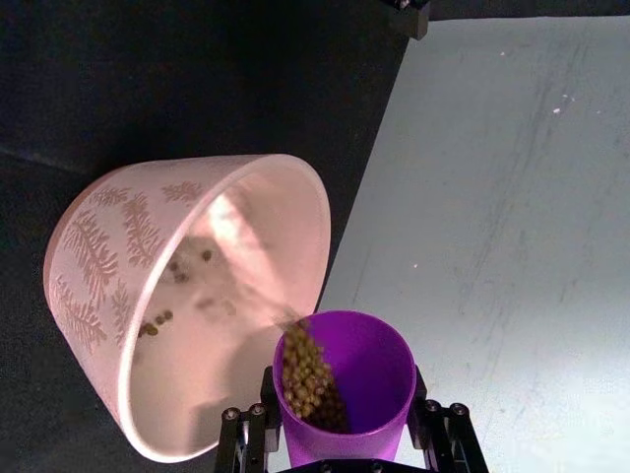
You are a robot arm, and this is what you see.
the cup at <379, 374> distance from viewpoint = 16 centimetres.
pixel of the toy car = Not in this picture.
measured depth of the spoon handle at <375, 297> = No spoon handle in view.
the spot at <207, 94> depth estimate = 22 centimetres.
